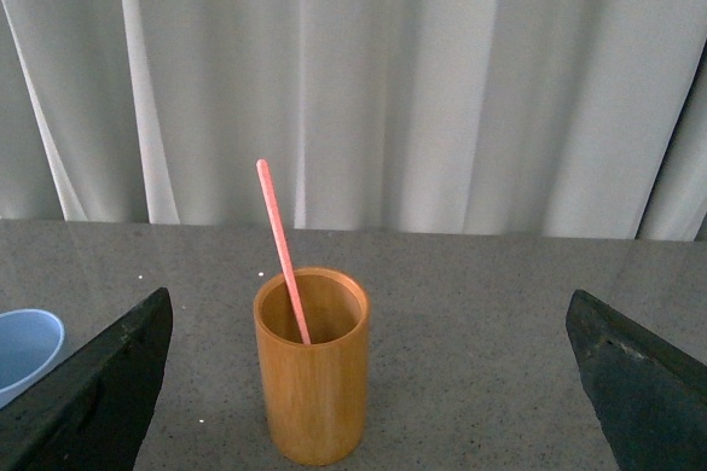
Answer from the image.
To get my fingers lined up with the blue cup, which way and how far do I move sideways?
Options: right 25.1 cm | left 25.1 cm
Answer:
left 25.1 cm
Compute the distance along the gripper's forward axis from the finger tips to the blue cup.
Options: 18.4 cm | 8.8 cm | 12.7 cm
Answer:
18.4 cm
